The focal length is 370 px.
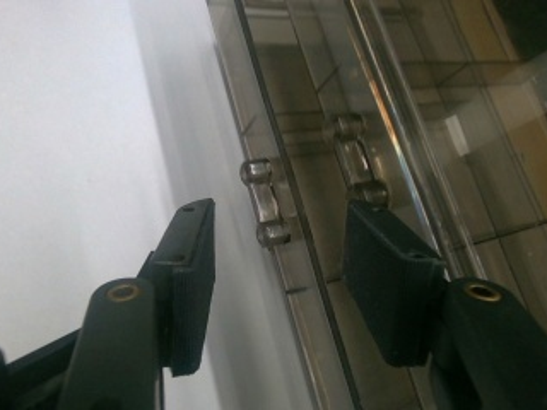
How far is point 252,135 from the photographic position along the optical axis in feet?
0.652

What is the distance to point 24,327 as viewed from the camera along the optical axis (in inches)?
5.67

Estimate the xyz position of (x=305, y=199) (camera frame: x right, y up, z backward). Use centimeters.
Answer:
(1.3, 0.3, -16.4)

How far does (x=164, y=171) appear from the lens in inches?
7.44

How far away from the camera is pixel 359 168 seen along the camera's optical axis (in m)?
0.127

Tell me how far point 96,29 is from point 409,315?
0.211m

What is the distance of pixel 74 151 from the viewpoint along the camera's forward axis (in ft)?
0.568

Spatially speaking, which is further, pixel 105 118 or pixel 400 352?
pixel 105 118

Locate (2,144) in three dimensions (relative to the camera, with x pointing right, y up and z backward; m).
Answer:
(-0.125, 0.028, -0.160)

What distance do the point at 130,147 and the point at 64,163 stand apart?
3.3 cm

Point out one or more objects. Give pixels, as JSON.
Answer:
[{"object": "lowest drawer handle", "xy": [265, 202]}]

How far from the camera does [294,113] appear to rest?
0.533ft

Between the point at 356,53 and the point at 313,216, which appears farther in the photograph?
the point at 313,216

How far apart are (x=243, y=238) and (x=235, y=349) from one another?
55mm

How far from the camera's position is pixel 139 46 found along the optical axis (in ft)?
0.671

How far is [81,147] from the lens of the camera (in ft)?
0.574

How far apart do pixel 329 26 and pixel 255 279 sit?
121 millimetres
